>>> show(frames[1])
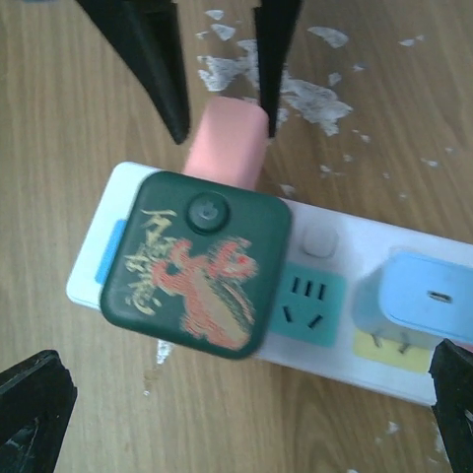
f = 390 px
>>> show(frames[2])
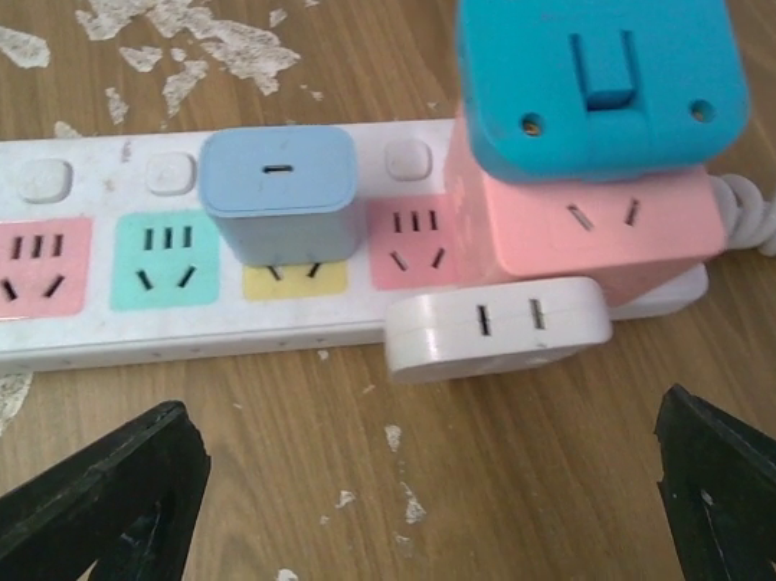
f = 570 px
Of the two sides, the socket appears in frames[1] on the right.
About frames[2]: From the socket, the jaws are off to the right as seen in the photo.
